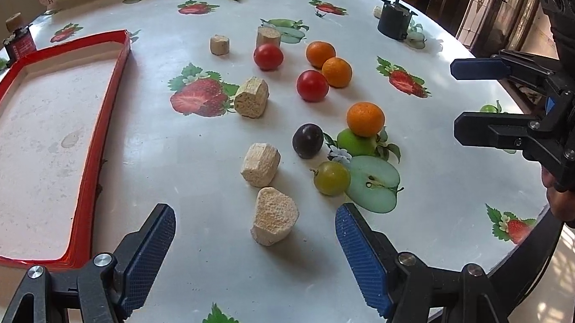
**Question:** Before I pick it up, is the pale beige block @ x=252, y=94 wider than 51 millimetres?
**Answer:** no

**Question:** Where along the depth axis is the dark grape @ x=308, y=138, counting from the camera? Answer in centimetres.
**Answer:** 19.9 centimetres

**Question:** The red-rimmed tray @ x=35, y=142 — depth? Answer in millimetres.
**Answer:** 198 millimetres

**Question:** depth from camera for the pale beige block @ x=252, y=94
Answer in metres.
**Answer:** 0.223 metres

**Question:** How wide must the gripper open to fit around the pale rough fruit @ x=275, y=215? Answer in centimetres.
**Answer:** 2.5 centimetres

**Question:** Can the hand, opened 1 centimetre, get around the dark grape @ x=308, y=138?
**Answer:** no

